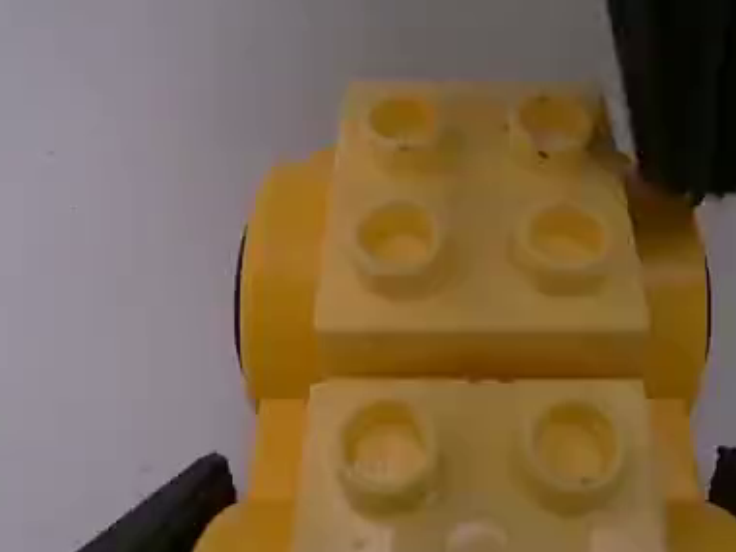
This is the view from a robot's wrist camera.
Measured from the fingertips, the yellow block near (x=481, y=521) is 0.030 meters away.
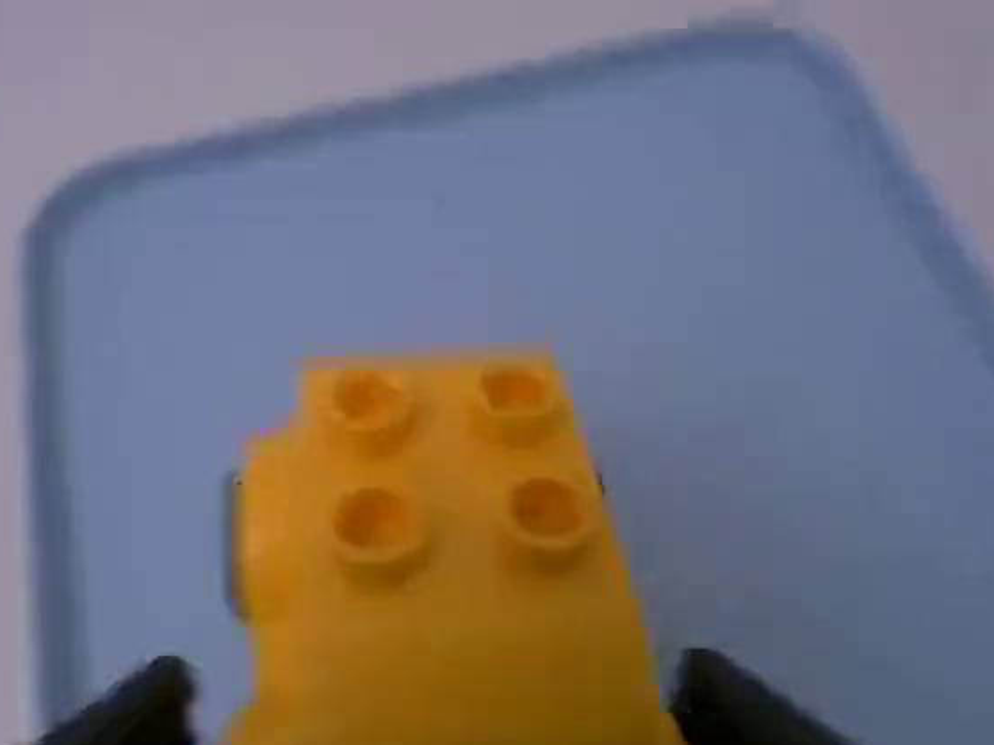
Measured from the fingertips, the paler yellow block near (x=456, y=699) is 0.032 meters away.
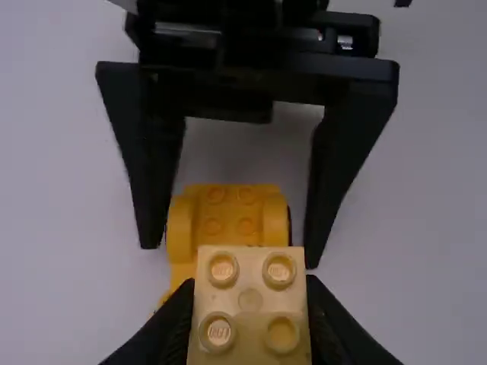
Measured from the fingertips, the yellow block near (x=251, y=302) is 0.013 meters away.
